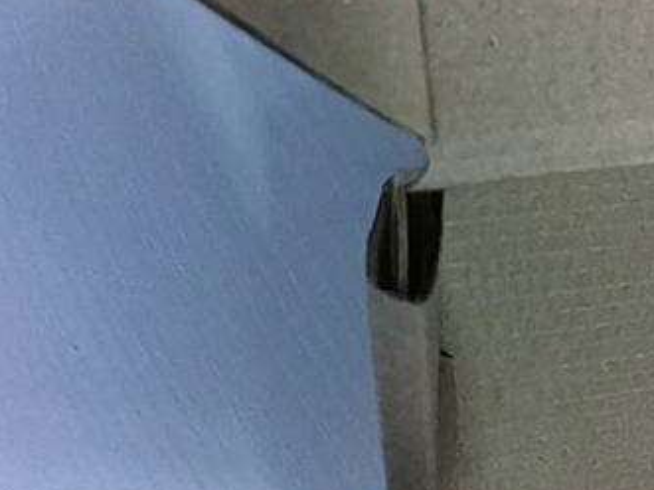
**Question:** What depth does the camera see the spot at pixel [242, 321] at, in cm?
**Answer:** 13.2 cm

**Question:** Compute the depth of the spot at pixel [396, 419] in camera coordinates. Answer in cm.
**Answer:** 7.1 cm

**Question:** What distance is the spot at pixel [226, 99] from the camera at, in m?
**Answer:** 0.124 m

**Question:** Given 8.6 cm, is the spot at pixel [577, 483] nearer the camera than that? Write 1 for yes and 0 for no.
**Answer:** 0

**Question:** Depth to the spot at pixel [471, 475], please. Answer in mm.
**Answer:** 132 mm

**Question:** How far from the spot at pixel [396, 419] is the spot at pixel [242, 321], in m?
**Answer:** 0.065 m

